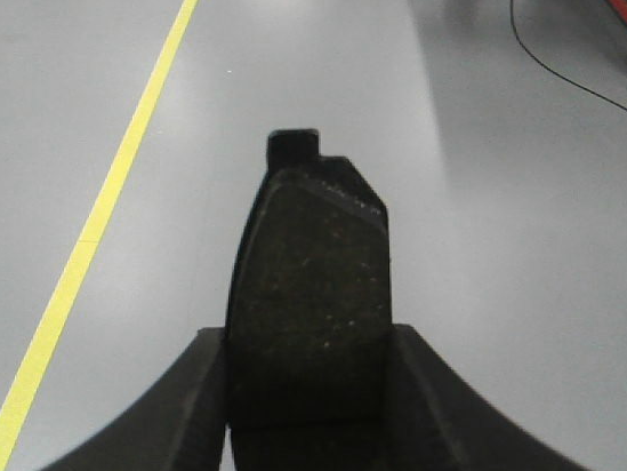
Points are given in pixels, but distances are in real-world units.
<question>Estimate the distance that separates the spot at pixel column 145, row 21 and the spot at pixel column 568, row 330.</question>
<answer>Approximately 193 cm.</answer>
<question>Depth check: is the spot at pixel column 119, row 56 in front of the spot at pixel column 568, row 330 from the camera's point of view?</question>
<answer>No.</answer>
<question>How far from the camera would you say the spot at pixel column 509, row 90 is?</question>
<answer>Approximately 211 cm.</answer>
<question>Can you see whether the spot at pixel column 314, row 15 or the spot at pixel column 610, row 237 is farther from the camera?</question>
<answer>The spot at pixel column 314, row 15.</answer>
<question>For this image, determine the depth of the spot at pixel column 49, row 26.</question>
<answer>Approximately 221 cm.</answer>
